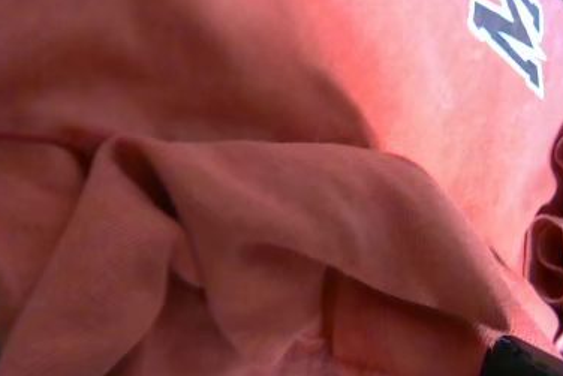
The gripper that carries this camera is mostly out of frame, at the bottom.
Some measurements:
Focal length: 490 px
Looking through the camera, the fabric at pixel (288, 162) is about 10cm away.
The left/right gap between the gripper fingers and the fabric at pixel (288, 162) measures 1cm right.
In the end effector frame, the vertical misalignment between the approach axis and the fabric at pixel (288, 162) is 3cm up.
